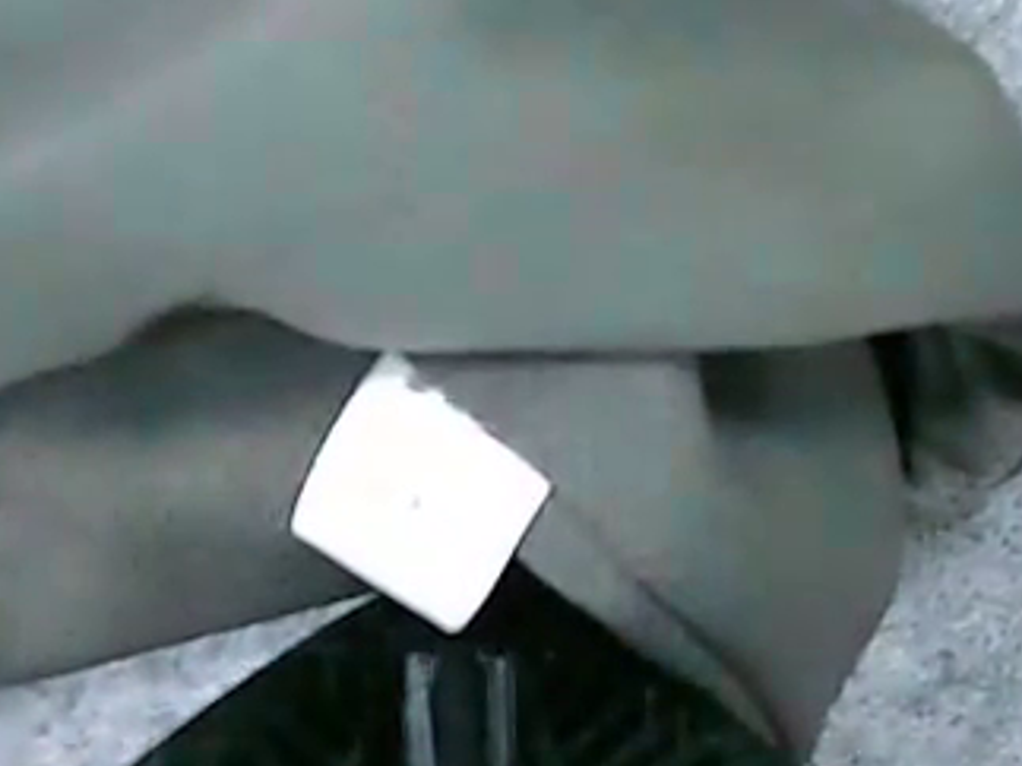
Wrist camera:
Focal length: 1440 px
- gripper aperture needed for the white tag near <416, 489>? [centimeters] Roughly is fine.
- Around 2 cm, I'd say.
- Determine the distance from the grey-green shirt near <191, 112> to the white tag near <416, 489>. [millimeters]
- 40 mm or so.
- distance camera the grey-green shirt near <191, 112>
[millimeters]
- Depth: 121 mm.
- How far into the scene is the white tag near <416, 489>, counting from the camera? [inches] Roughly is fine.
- Roughly 5 in from the viewpoint.
